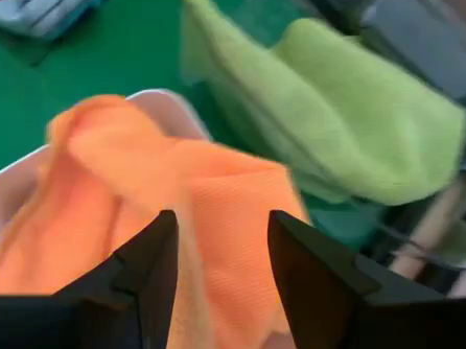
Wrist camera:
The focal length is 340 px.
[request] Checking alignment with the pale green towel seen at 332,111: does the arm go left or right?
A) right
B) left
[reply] A)
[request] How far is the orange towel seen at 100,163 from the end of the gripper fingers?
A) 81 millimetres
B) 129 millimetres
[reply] A)
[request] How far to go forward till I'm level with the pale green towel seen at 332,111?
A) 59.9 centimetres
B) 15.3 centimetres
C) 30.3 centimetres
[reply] B)
